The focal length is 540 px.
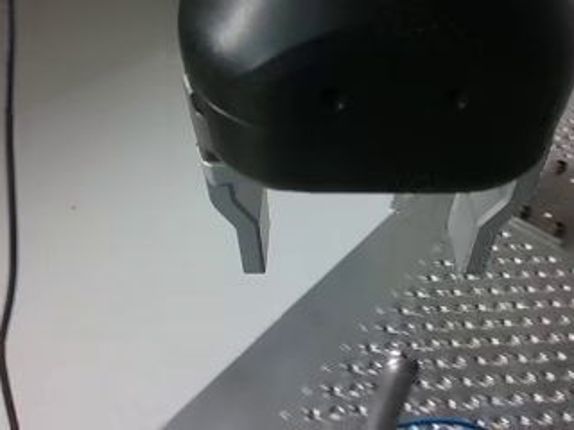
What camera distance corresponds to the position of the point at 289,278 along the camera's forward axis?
1.335ft

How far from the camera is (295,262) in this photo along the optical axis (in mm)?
421

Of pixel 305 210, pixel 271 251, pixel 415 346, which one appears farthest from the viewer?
pixel 305 210

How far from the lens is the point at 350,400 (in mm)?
329

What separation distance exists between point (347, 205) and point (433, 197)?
0.07m

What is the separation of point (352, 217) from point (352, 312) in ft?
0.37

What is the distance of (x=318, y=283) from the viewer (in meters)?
0.39

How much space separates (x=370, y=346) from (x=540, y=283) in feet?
0.48

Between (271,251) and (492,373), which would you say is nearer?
(492,373)

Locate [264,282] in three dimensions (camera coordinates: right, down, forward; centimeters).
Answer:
(-1.7, 5.0, 40.3)

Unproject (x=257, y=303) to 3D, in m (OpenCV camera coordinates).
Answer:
(-0.021, 0.063, 0.387)

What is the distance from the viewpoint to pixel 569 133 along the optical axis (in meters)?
0.54

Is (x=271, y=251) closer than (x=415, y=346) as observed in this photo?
No

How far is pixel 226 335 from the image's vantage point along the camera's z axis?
36.6 centimetres

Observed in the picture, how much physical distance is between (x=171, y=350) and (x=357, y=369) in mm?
121

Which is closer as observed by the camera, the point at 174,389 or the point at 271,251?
the point at 174,389

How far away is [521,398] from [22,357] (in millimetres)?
316

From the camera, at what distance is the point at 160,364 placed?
34.8cm

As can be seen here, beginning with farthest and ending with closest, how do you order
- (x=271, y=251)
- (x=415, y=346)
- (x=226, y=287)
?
(x=271, y=251)
(x=226, y=287)
(x=415, y=346)

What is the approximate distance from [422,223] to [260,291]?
14.5cm

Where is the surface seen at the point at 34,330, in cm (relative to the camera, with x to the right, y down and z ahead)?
(-16.5, 7.6, 36.9)

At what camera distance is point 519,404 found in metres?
0.33

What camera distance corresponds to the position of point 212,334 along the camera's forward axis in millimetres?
366
